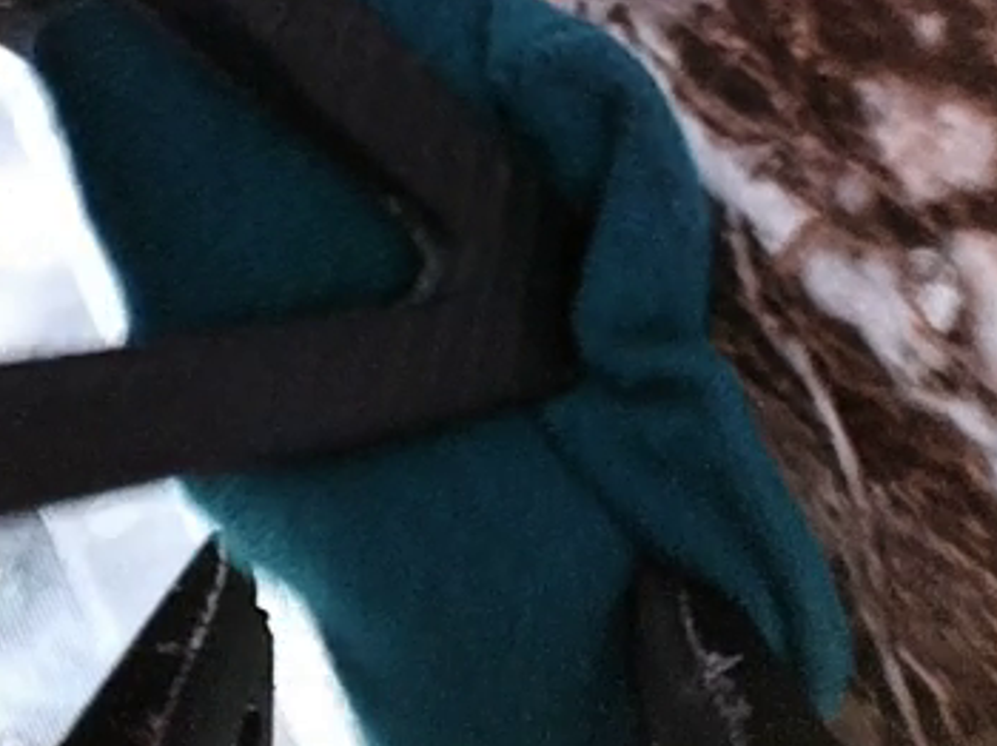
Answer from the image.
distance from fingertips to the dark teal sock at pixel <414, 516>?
0.4 inches
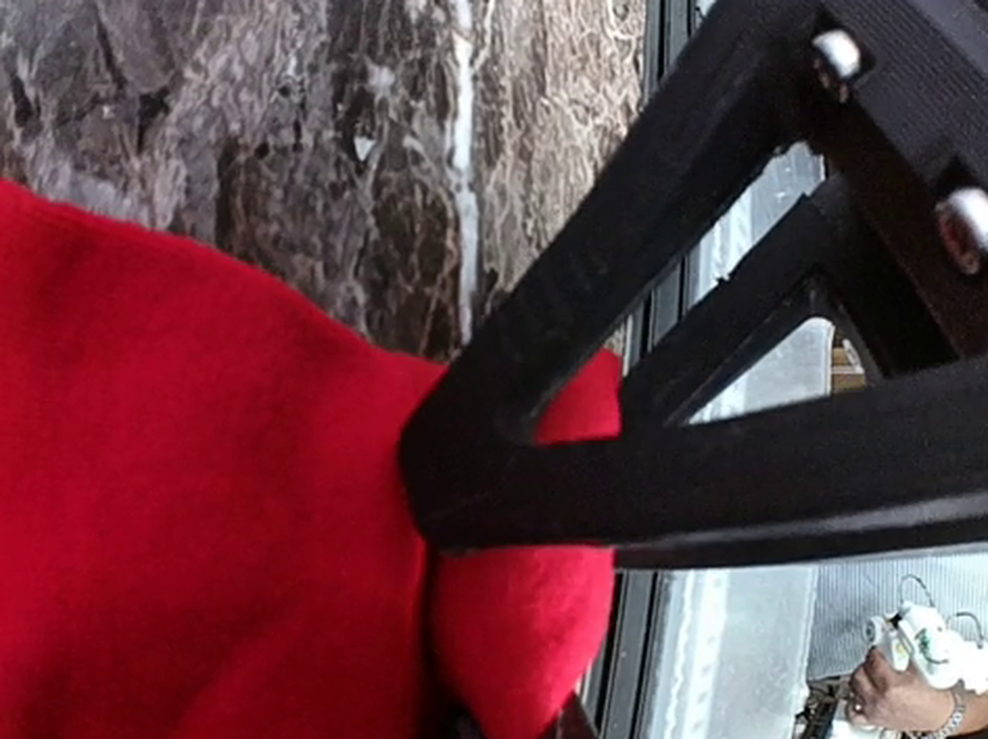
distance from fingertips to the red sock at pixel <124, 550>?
2.3 inches
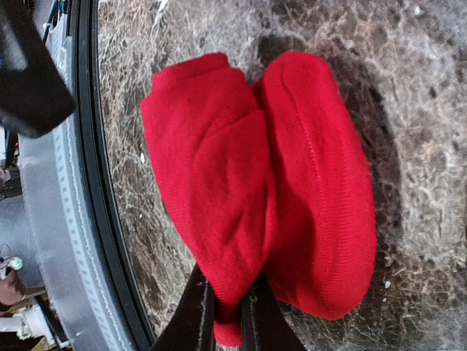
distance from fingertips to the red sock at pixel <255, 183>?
1.3 inches
